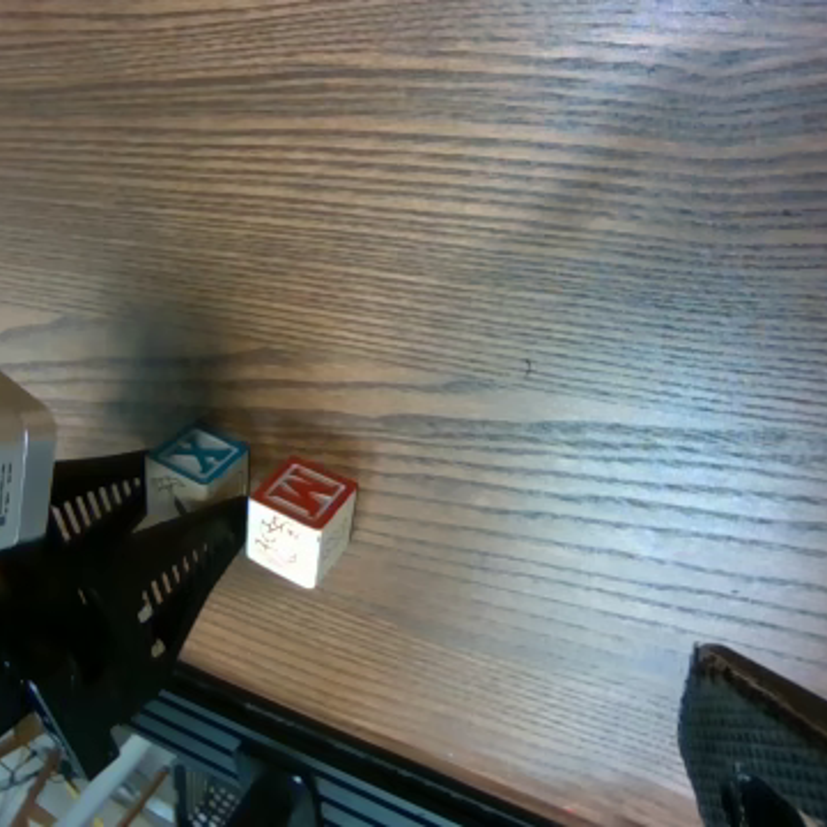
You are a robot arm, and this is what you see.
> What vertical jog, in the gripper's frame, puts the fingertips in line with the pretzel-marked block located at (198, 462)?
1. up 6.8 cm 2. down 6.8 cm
2
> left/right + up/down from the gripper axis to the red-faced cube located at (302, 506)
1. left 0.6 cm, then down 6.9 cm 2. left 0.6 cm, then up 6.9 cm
1
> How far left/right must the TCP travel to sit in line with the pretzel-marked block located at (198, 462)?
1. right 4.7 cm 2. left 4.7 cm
2
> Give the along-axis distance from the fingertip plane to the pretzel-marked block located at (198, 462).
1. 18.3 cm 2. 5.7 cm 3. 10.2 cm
1
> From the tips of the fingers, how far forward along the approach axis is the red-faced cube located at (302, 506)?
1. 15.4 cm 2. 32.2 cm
1
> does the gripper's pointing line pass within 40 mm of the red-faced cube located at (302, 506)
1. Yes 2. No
2
